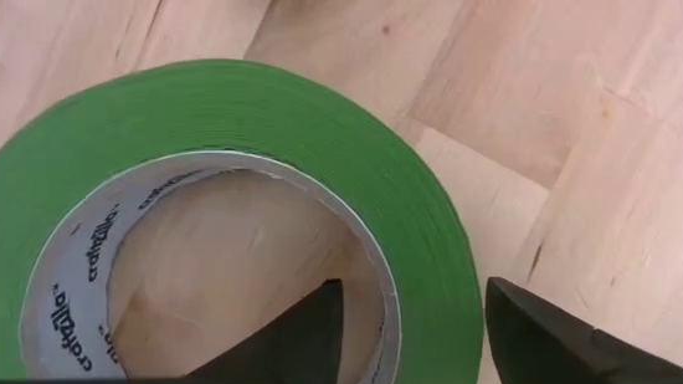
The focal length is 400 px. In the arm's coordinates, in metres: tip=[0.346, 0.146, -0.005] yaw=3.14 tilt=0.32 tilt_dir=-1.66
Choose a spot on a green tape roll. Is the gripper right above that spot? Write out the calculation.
Green tape roll: pixel (232, 106)
Where the gripper would land: (418, 295)
Offset right in the picture ≈ -0.042 m
Offset up in the picture ≈ 0.045 m
Picture right, in the arm's axes = (cos(yaw), sin(yaw)) = (cos(3.14), sin(3.14)) = (-1.000, 0.002)
Picture up, in the arm's axes = (-sin(yaw), cos(yaw)) = (-0.002, -1.000)
Move = offset right × picture right + offset up × picture up = -0.042 × (-1.000, 0.002) + 0.045 × (-0.002, -1.000) = (0.042, -0.045) m
Target = tip + move = (0.346, 0.146) + (0.042, -0.045) = (0.388, 0.101) m
Distance to move = √(0.042² + (-0.045)²) = 0.062 m
Lined up (within 0.02 m)? 0.062 ≥ 0.02, so no
